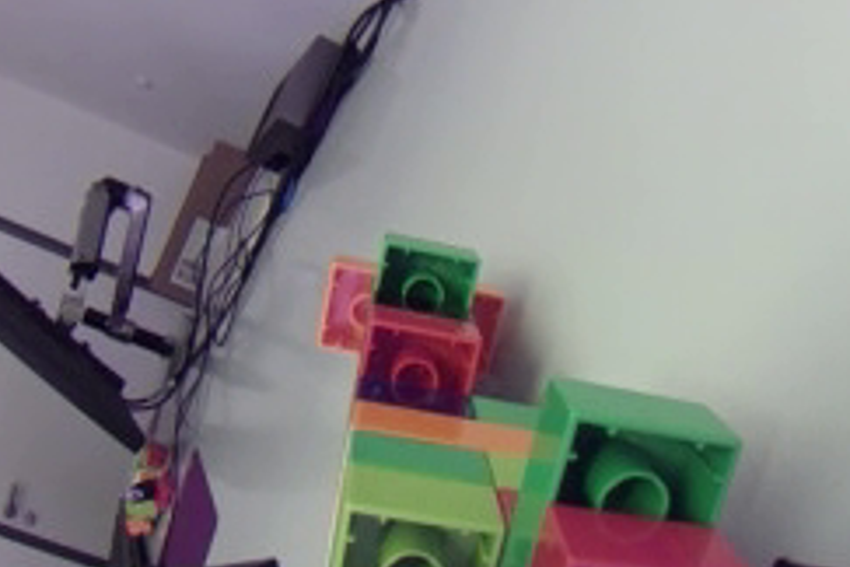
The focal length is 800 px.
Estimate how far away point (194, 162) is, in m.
2.407
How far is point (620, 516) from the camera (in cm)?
13.4
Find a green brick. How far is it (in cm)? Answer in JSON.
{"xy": [431, 274], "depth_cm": 24.8}
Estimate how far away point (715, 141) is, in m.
0.229
